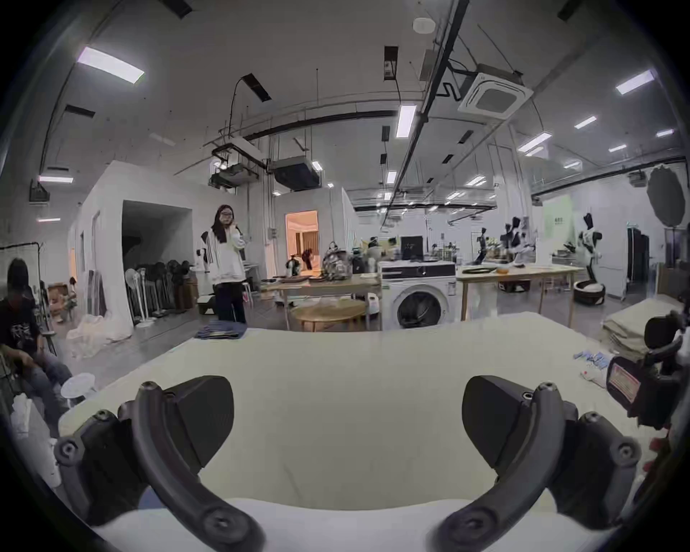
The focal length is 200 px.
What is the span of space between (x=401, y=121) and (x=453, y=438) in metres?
4.371

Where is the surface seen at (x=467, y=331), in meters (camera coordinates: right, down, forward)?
(0.594, 0.265, 0.860)

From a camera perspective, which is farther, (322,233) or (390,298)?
(322,233)

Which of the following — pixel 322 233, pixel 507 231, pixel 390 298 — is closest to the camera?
pixel 390 298

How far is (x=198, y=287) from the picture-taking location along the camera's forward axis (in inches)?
160.65

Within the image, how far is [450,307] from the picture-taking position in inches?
56.86

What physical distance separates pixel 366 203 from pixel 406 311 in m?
7.914

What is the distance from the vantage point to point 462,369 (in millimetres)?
573

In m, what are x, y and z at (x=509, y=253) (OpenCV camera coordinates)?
(3.551, -0.505, 3.489)

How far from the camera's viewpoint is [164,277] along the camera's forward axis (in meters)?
3.407

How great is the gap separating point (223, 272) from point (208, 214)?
383.8cm

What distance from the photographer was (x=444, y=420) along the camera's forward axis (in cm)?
38.3

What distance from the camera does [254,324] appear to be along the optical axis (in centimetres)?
279.5

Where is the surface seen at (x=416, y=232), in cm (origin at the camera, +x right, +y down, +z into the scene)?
(290.8, -181.2, 796.3)

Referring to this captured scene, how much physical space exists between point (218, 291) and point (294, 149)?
284.89 inches

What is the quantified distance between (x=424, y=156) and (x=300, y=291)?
9.255 metres

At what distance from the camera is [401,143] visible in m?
6.911

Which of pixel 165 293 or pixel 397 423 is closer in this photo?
pixel 397 423

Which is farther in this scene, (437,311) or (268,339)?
(437,311)

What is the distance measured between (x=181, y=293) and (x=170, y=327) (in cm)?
136.3

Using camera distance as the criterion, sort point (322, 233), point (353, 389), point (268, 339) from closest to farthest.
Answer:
point (353, 389)
point (268, 339)
point (322, 233)

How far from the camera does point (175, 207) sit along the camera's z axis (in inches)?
135.95

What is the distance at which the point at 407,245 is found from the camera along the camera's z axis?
26.203ft
